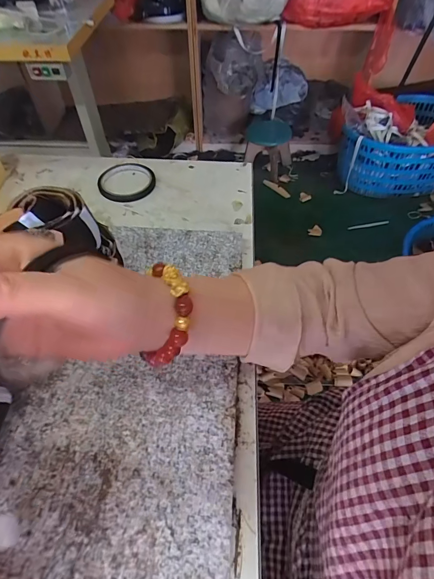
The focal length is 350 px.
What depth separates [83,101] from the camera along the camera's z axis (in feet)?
4.06

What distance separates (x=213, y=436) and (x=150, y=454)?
59 mm

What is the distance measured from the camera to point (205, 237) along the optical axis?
1.530 feet

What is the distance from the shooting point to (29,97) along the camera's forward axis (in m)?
1.74

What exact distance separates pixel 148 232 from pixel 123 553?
13.71 inches

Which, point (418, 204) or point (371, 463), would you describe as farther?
point (418, 204)

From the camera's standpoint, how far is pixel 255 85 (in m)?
1.69

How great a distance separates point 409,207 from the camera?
65.53 inches

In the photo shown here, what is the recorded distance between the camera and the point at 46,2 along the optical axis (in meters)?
1.06

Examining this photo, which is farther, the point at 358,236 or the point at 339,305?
the point at 358,236

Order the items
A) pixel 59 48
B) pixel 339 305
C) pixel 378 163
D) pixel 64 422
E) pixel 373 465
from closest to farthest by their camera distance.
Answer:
pixel 373 465 < pixel 339 305 < pixel 64 422 < pixel 59 48 < pixel 378 163

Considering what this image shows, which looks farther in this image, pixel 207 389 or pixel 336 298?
pixel 207 389

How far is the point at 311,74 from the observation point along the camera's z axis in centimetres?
197.6

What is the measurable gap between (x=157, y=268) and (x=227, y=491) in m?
0.20

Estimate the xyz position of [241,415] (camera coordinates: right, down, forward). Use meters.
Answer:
(0.025, 0.127, 0.351)

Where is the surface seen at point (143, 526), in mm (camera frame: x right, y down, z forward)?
(-59, 189, 275)

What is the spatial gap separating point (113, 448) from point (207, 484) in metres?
0.09

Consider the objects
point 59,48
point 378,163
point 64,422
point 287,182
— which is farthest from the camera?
point 287,182

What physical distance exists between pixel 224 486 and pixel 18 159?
60.9cm

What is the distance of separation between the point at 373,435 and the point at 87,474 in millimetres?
235

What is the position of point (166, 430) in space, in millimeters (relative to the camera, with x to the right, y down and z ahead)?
(-47, 130, 320)

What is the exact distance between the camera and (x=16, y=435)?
31.6cm

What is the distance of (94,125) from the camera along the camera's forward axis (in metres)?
1.32
